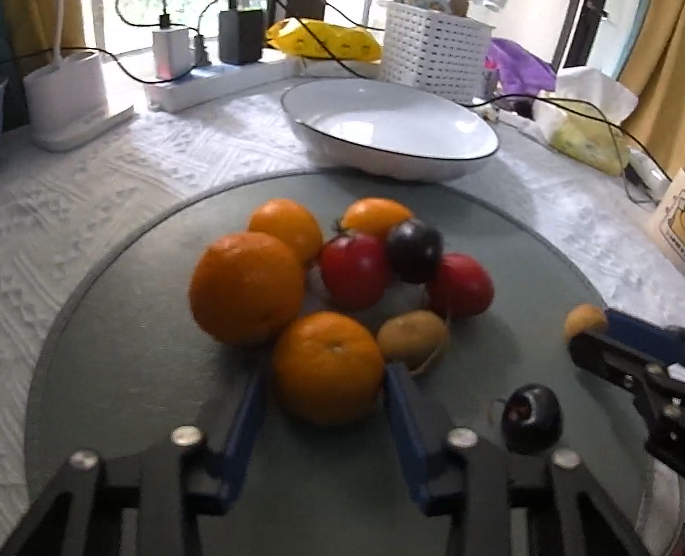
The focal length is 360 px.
Operator: What is the depth value of point [471, 521], in cm? No need to be exact. Say it as you would aloud.
Robot: Five centimetres.
Operator: What is the depth value of point [469, 275], in cm? No need to be exact. Say it as you would aloud.
Robot: Fifteen centimetres.
Operator: What is the depth value of point [52, 298], in cm? No need to be exact. Say it as you would aloud.
Robot: Thirteen centimetres.
Operator: What is the depth value of point [442, 552], in cm? No need to be exact. Say it as you would aloud.
Robot: Nine centimetres.
Operator: What is the depth value of point [348, 389], in cm? No need to be exact. Say it as you would aloud.
Robot: Eleven centimetres.
Operator: What is the depth value of point [188, 253], in cm? No need to be exact. Say it as you would aloud.
Robot: Seventeen centimetres.
Operator: Range to point [541, 315], in cm? No need to be exact. Say it as you would aloud.
Robot: Seventeen centimetres.
